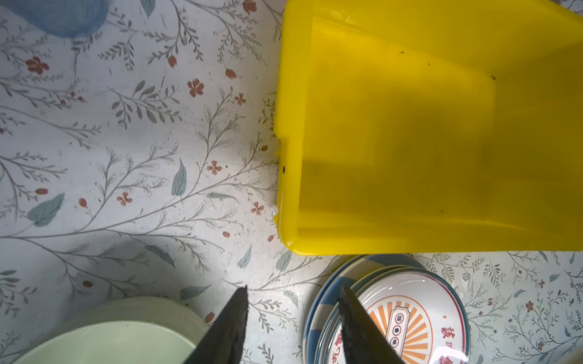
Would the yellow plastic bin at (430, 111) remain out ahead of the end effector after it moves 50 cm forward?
No.
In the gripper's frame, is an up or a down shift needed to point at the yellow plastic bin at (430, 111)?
Up.
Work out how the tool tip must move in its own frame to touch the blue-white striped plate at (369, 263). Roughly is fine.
Right 10 cm, down 11 cm, forward 12 cm.
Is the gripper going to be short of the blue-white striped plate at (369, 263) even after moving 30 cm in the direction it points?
No.
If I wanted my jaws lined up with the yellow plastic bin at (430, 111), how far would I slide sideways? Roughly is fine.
Right 20 cm.
